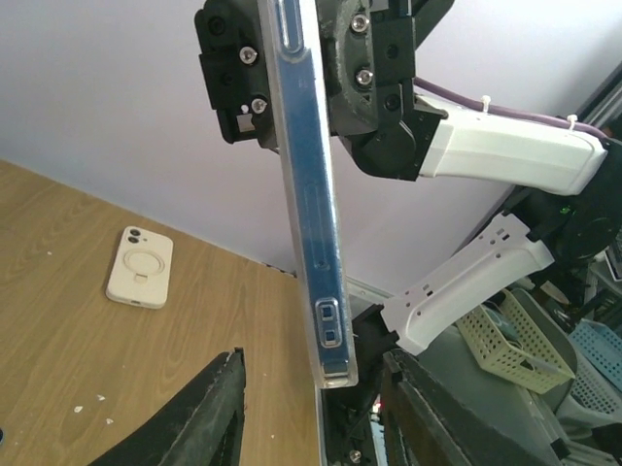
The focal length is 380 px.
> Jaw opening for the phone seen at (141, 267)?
7.5 cm
